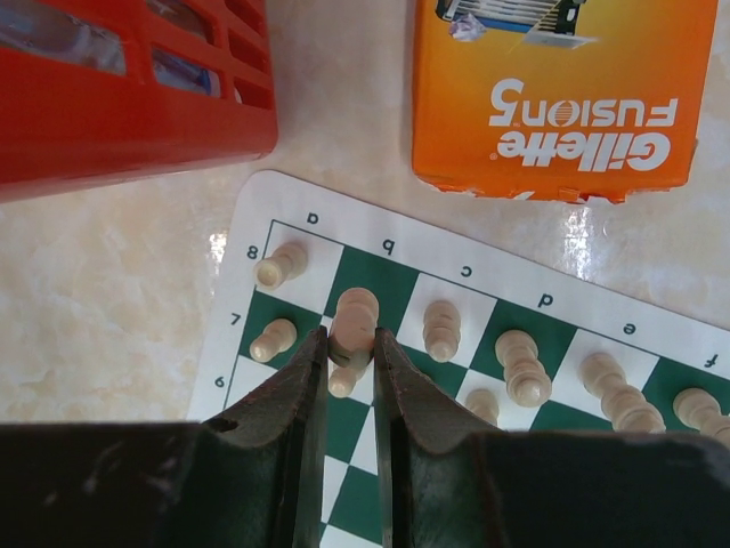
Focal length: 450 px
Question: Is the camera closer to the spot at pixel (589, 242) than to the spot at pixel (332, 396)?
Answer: yes

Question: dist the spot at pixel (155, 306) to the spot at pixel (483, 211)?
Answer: Approximately 0.17 m.

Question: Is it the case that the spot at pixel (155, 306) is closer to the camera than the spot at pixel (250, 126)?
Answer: no

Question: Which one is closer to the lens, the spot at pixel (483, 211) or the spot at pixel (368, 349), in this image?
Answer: It's the spot at pixel (368, 349).

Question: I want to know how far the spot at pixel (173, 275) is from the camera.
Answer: I'd say 0.23 m.

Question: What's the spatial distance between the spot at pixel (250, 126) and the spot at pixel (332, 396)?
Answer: Just about 0.14 m.

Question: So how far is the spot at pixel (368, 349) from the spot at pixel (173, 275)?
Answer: I'd say 0.13 m.

